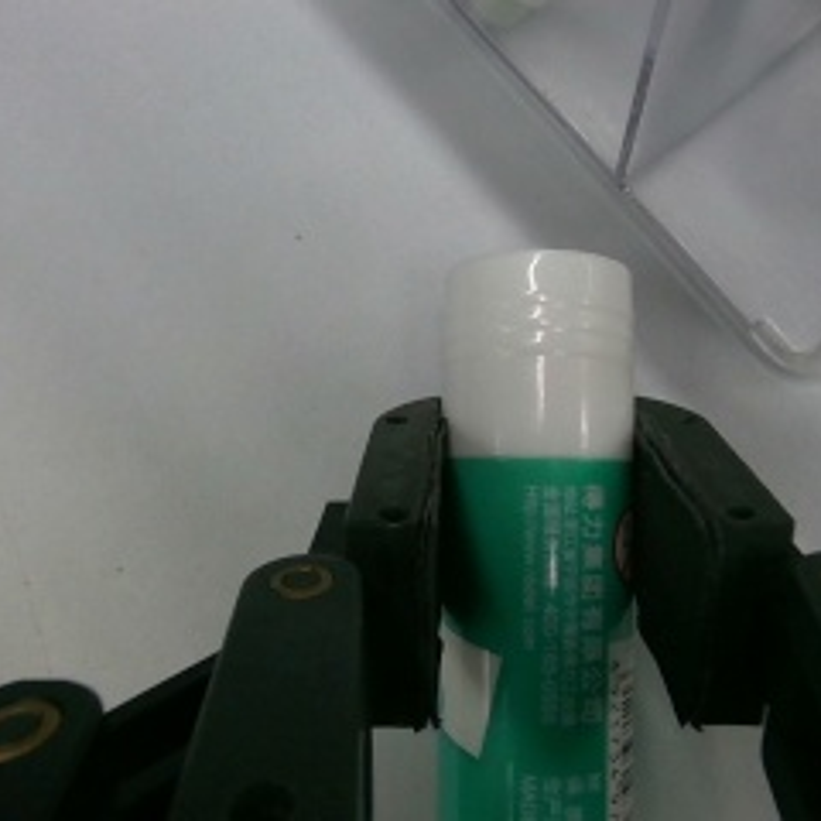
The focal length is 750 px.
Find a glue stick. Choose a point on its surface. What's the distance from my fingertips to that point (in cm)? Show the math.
Where the fingertips would meet: at (529, 453), depth ≈ 11.2 cm
Glue stick: at (535, 744), depth ≈ 7.3 cm
Ahead = object depth - fingertip depth = 7.3 - 11.2 = -3.9 cm
Right of the fingertips ≈ -0.3 cm
Down from the fingertips ≈ 2.6 cm
Total distance = sqrt(ahead^2 + right^2 + down^2) = sqrt((-3.9)^2 + (-0.3)^2 + 2.6^2) = 4.7 cm
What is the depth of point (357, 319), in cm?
12.0
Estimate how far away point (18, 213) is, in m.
0.128
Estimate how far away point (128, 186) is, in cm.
12.7
